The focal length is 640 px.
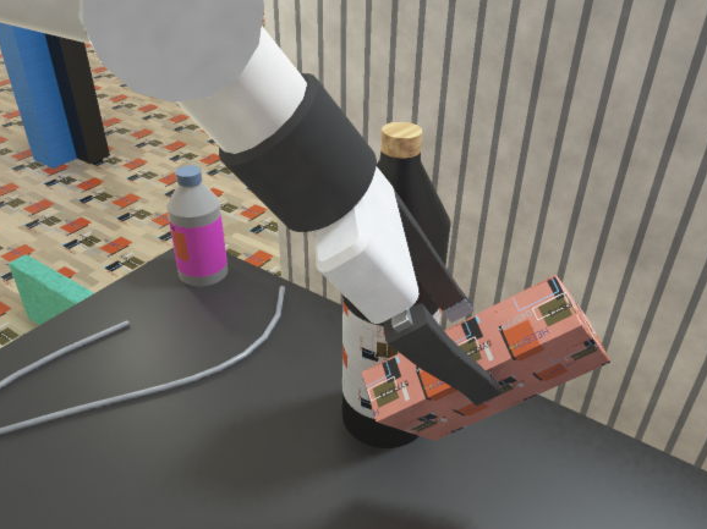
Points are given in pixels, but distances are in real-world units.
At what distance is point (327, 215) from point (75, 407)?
1.503 feet

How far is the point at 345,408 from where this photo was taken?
62.6 centimetres

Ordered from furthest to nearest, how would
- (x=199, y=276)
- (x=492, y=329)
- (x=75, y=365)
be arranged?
1. (x=199, y=276)
2. (x=75, y=365)
3. (x=492, y=329)

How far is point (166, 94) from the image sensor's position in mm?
257

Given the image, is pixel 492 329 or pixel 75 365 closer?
pixel 492 329

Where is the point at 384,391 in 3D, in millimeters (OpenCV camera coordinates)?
(22, 88, 443)

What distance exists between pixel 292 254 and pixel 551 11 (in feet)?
1.98

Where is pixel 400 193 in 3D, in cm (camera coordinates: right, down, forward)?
(3.5, -5.3, 48.0)

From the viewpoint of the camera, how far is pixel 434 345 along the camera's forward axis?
348 millimetres

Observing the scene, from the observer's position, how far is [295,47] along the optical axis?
35.49 inches

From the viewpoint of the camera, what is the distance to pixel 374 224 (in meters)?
0.33

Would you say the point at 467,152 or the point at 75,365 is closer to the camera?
the point at 75,365

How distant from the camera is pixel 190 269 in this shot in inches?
31.99

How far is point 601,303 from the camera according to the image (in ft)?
2.66

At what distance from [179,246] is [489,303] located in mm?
437

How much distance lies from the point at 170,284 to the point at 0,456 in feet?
0.95

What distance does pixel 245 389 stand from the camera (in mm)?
681

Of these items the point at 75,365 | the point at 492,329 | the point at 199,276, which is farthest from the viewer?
the point at 199,276

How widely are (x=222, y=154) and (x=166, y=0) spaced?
0.281ft

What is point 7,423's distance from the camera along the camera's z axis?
64.0cm

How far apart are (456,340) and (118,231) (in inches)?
98.05

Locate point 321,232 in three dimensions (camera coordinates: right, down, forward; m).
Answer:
(-0.017, -0.016, 0.327)

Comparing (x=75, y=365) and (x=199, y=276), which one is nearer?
(x=75, y=365)
